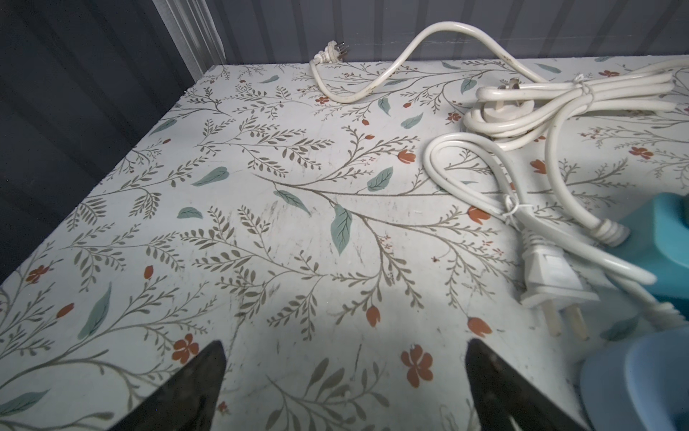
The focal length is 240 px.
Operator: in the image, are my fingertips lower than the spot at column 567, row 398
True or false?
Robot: False.
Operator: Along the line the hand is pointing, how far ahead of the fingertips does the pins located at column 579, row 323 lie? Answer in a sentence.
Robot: The along-axis distance from the fingertips to the pins located at column 579, row 323 works out to 2.1 cm.
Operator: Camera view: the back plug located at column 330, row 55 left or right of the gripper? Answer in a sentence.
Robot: To line up with the back plug located at column 330, row 55, the gripper must shift left.
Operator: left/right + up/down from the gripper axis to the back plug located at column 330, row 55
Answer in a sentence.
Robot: The sideways and vertical offset from the gripper's axis to the back plug located at column 330, row 55 is 1.5 cm left and 12.4 cm up.
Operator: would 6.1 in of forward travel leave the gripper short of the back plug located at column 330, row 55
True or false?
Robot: True.
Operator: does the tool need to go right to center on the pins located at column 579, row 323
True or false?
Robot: True.
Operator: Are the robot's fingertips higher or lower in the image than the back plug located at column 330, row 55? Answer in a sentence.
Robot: In the image, the robot's fingertips appear lower than the back plug located at column 330, row 55.
